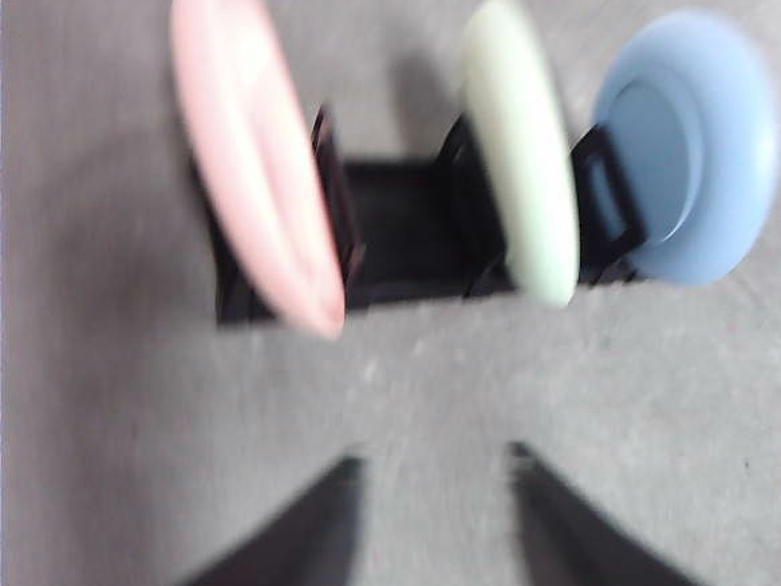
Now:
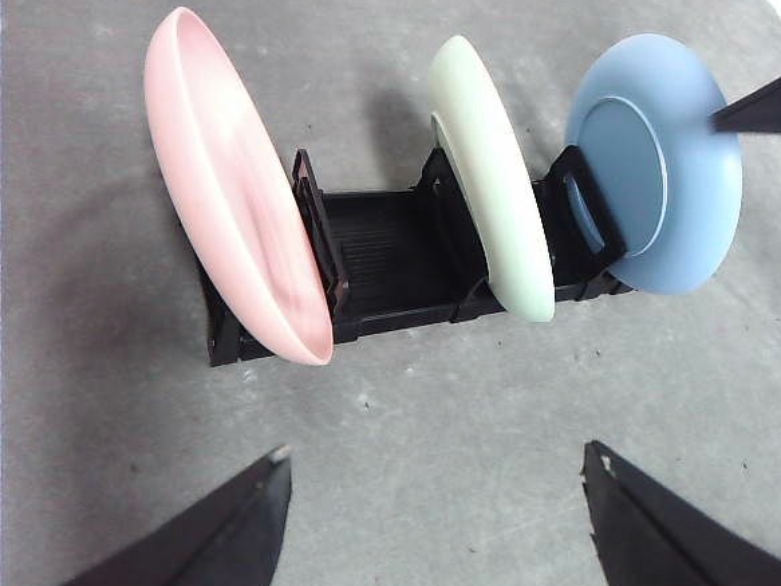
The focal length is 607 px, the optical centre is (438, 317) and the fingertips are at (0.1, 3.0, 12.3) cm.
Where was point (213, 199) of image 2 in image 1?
[237, 145]
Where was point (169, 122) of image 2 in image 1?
[195, 61]
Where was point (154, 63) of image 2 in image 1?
out of view
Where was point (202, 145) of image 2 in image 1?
[229, 90]
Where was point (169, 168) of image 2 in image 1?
[192, 112]
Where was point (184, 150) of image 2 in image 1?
[209, 90]
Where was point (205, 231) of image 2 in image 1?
[226, 179]
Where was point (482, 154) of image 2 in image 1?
[516, 122]
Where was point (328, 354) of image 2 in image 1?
[340, 321]
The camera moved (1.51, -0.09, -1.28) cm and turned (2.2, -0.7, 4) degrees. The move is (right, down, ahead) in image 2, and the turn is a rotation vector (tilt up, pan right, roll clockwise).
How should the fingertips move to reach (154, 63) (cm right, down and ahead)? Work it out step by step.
Match in image 1: out of view, so can't triangulate
Depth ≈ 26.5 cm
Right of the camera = (x - centre x) × depth / focal length = (154 - 438) × 26.5 / 607 = -12.4 cm
Down from the camera = (y - centre y) × depth / focal length = (63 - 317) × 26.5 / 607 = -11.1 cm
Offset = (right, down, depth) - fingertips = (-12.4, -11.1, 26.5) - (0.1, 3.0, 12.3) = (-12.5, -14.1, 14.2) cm
Between the fingers? no
